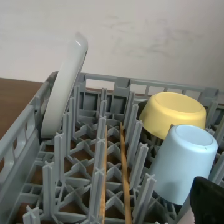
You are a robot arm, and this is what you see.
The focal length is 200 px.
For the plate seen at column 65, row 84, the width is 2.4 centimetres.
The longest side of the plate seen at column 65, row 84 is approximately 15.3 centimetres.
